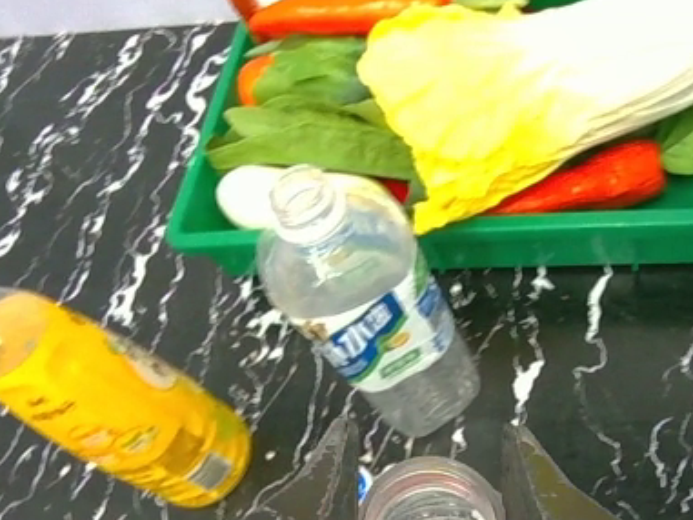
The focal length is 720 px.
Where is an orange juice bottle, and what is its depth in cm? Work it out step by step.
Position in the image: (71, 379)
Edges: (38, 431), (101, 326)
Size in the image = sqrt((101 - 38)^2 + (431 - 326)^2) = 122 px
True size: about 5.7 cm
Distance = focal length * true size / size in the image = 720 * 5.7 / 122 = 33.6 cm
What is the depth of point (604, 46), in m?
0.39
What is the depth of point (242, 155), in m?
0.49
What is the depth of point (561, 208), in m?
0.44
